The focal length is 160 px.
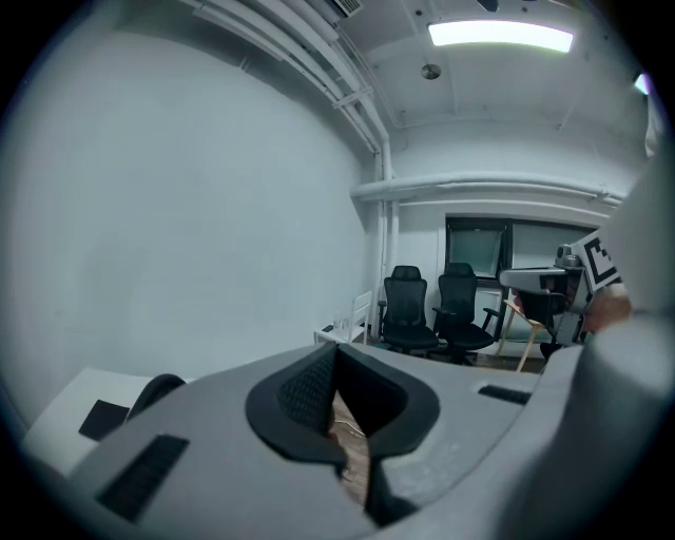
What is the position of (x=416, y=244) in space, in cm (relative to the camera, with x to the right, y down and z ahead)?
(111.3, -33.0, 206.3)

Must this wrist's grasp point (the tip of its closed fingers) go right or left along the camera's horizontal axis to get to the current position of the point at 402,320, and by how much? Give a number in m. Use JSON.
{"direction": "right", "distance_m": 0.761}

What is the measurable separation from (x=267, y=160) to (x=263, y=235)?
570 millimetres

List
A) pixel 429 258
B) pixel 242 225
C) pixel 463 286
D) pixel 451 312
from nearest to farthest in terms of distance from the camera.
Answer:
1. pixel 242 225
2. pixel 451 312
3. pixel 463 286
4. pixel 429 258

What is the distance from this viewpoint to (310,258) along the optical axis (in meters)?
1.46

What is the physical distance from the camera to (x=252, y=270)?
1001 millimetres

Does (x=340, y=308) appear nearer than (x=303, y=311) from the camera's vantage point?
No

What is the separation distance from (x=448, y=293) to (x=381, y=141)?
2.13 metres

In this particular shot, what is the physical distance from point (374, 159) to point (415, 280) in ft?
5.93

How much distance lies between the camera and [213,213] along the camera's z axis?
757 mm

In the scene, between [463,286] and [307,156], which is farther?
[463,286]

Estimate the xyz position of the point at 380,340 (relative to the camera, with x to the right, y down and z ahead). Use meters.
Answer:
(0.629, 1.040, 2.113)

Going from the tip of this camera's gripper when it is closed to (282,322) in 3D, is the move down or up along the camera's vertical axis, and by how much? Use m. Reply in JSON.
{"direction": "down", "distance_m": 0.394}

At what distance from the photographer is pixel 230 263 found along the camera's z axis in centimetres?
87.1

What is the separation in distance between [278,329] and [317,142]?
1841mm

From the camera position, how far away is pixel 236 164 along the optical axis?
81.3 cm

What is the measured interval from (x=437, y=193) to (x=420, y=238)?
0.65 m

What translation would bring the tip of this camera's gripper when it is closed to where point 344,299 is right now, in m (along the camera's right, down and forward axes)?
(0.096, 0.352, 1.913)

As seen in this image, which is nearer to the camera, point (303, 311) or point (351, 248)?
point (303, 311)

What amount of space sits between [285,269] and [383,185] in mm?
1465

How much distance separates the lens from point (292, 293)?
4.288 ft

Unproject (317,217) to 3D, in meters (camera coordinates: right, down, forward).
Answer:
(-0.179, -0.491, 1.508)

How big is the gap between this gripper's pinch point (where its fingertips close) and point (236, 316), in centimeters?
107.5

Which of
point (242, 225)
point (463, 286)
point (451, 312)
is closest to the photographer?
point (242, 225)

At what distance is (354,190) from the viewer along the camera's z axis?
6.395ft

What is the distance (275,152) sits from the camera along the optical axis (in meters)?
1.03

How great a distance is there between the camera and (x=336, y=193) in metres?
1.74
